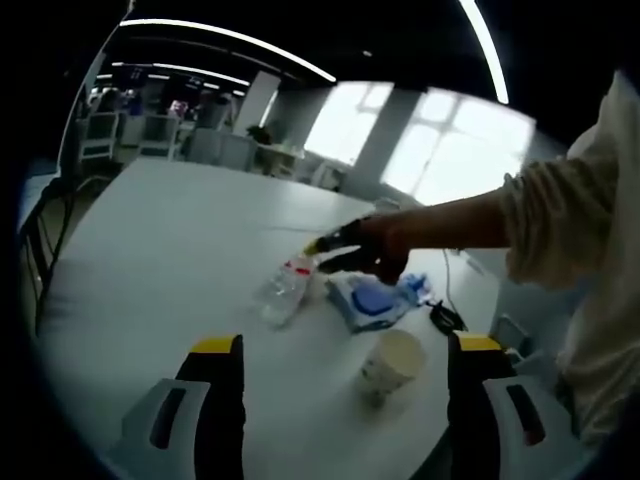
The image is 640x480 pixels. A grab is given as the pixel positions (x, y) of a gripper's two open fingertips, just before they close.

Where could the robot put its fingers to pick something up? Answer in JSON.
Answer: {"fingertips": [[366, 340], [415, 385]]}

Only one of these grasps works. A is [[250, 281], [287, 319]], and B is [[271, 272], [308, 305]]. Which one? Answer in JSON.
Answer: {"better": "B", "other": "slips"}

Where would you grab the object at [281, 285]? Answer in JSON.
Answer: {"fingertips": [[272, 271], [316, 287]]}

